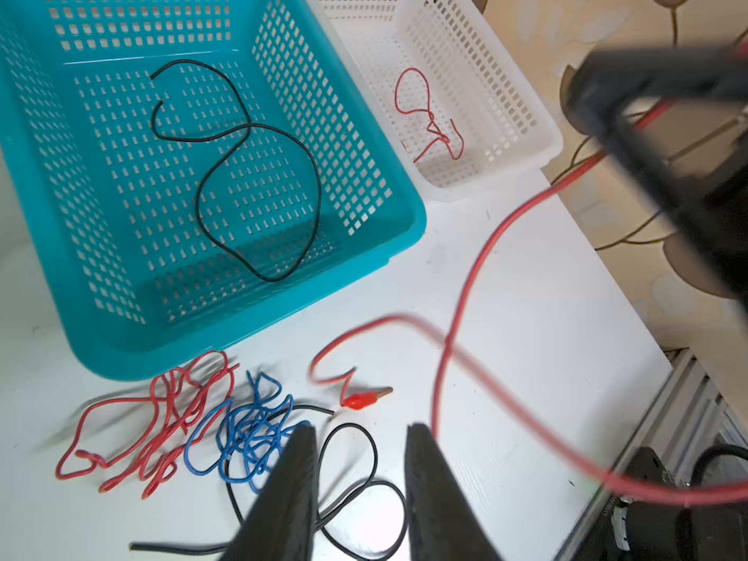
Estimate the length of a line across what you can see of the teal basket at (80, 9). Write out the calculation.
Physical span ≈ 26.5 cm
Opposite edges: (6, 164), (331, 48)
Span in the image = √((331 - 6)² + (164 - 48)²) = 345 px
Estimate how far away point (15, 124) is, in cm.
21.3
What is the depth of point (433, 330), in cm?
39.1
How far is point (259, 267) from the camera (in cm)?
34.3
